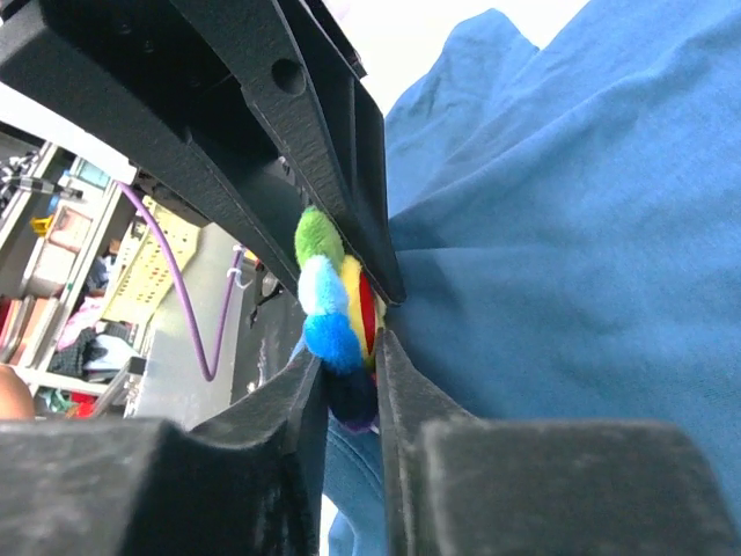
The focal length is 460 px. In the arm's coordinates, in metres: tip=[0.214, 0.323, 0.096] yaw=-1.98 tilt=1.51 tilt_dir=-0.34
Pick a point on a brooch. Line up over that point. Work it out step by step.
Brooch: at (330, 306)
Going straight down, the gripper lands at: (495, 392)
Gap right in the picture ~ 0.018 m, after correcting for the viewing angle (in raw pixels, the point is left of the landing spot)
Gap up in the picture ~ -0.003 m
Picture right, in the arm's axes = (cos(yaw), sin(yaw)) = (cos(-1.98), sin(-1.98)) = (-0.398, -0.917)
Picture up, in the arm's axes = (-sin(yaw), cos(yaw)) = (0.917, -0.398)
Move = gap right * picture right + gap up * picture up = 0.018 * (-0.398, -0.917) + (-0.003) * (0.917, -0.398) = (-0.010, -0.015) m
Goal = tip + move = (0.214, 0.323) + (-0.010, -0.015) = (0.204, 0.308) m
Length of the move = sqrt((-0.010)**2 + (-0.015)**2) = 0.018 m
Lined up before the move (within 0.02 m)? 0.018 < 0.02, so yes
